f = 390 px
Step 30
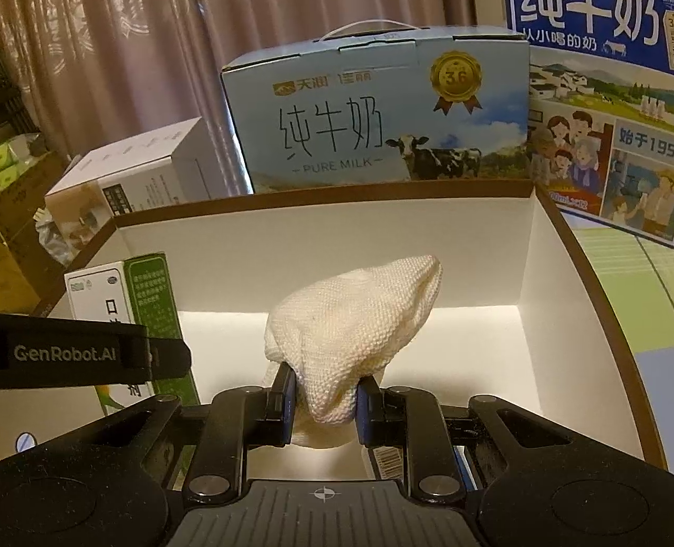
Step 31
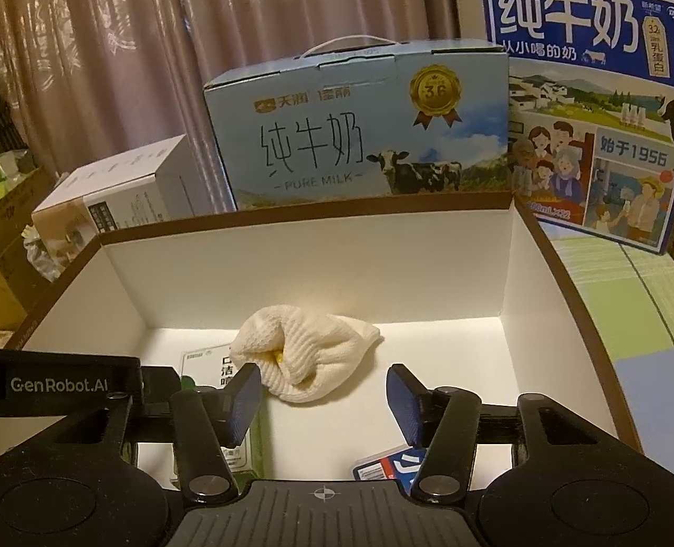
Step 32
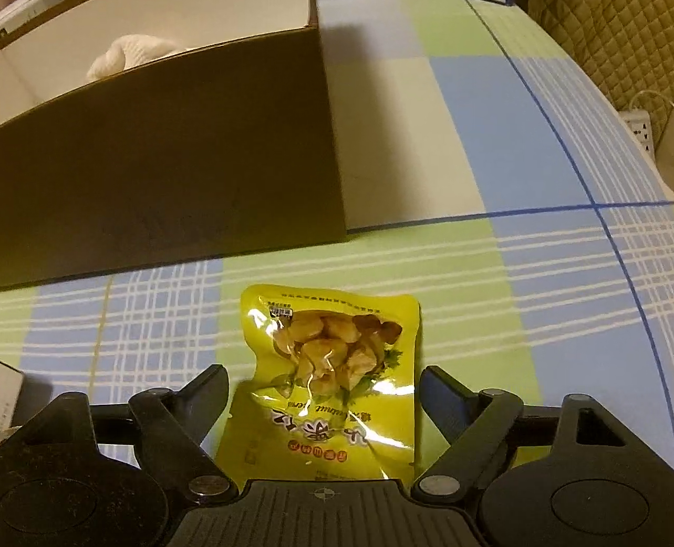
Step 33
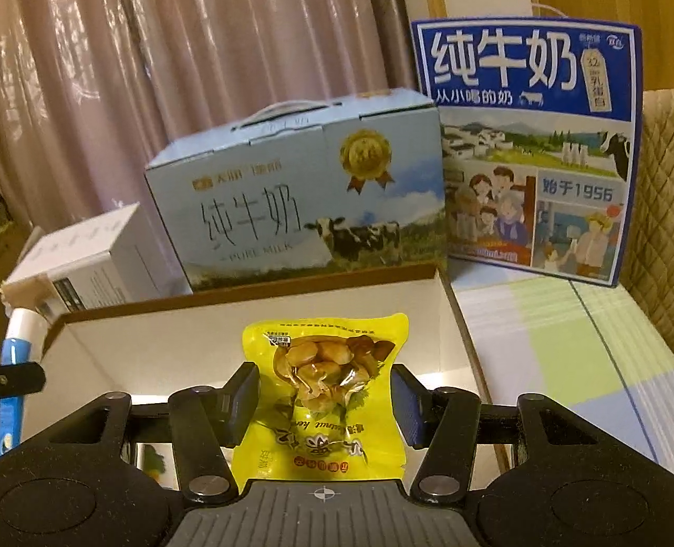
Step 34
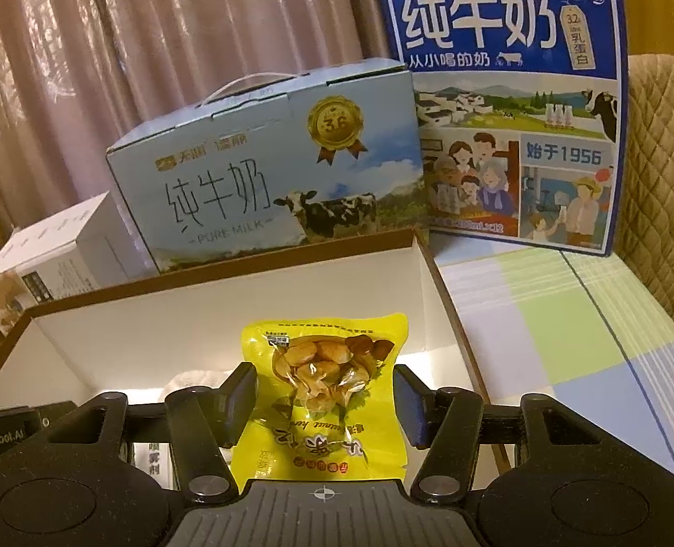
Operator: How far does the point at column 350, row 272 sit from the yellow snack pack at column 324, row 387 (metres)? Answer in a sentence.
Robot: I'd say 0.125 m.
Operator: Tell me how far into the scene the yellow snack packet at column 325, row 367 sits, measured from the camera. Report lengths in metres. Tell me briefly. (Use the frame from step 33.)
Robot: Somewhere near 0.146 m.
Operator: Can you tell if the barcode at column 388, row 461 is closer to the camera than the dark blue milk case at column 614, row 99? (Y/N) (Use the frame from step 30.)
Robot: Y.
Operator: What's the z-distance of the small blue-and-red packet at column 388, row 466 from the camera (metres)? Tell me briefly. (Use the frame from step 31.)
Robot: Roughly 0.198 m from the viewpoint.
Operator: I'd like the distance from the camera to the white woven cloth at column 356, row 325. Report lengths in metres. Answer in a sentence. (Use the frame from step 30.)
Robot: The depth is 0.127 m.
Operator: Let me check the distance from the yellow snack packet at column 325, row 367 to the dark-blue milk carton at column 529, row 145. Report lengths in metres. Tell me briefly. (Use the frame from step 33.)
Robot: 0.321 m
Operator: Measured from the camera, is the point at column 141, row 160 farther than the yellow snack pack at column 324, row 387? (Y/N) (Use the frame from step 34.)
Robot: Y.
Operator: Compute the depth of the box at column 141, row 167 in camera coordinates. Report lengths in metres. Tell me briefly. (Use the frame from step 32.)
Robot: About 0.145 m.
